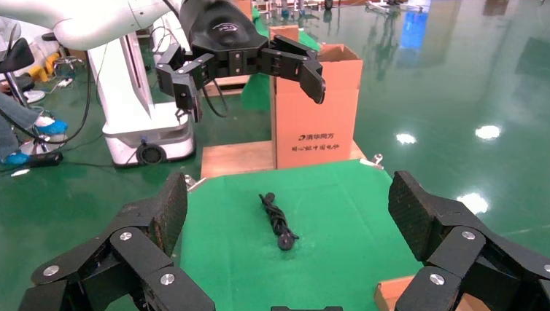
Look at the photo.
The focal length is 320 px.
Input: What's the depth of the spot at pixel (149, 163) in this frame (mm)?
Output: 2233 mm
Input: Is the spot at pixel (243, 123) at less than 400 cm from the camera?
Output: yes
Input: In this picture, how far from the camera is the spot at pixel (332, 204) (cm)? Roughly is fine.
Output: 83 cm
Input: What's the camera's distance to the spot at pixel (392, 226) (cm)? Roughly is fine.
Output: 76 cm
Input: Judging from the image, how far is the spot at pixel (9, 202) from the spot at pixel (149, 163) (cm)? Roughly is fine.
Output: 89 cm
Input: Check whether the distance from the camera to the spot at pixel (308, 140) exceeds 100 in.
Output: no
